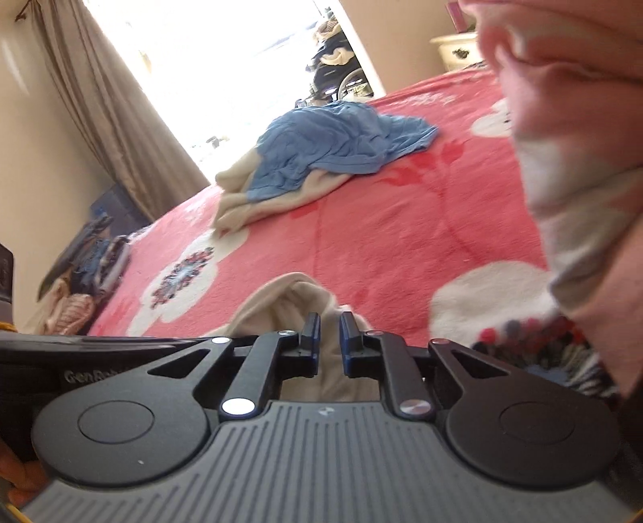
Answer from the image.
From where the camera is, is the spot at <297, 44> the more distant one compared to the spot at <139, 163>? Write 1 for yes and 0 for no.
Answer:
1
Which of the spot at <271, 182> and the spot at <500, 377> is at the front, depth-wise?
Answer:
The spot at <500, 377>.
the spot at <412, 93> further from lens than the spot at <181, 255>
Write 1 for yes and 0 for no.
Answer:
1
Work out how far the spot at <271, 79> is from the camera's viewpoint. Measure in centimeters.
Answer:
269.4 cm.
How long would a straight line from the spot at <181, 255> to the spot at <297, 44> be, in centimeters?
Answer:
300.6 cm.
